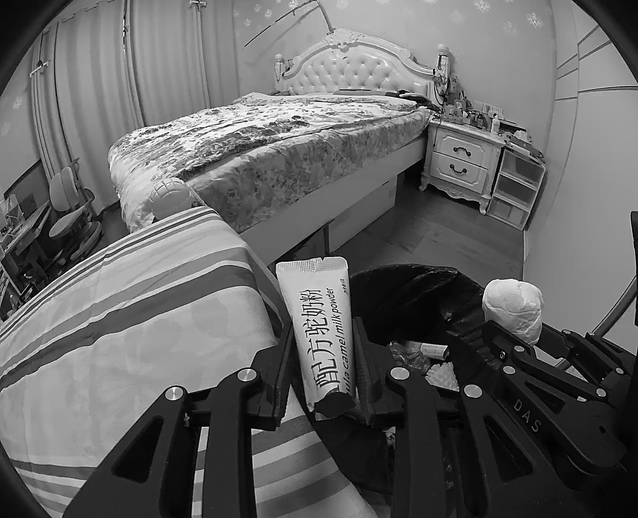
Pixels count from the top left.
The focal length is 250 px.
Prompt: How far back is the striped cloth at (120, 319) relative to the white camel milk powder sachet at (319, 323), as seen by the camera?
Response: 6.3cm

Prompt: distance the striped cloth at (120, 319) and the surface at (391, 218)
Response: 142.2cm

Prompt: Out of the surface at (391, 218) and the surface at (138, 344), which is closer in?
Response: The surface at (138, 344)

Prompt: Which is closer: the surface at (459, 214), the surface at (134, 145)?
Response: The surface at (134, 145)

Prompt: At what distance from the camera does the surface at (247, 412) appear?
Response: 6.4cm

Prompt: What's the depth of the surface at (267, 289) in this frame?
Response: 28.9cm

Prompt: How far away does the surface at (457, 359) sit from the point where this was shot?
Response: 26.6cm

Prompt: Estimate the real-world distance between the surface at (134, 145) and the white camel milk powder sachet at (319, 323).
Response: 166.4cm

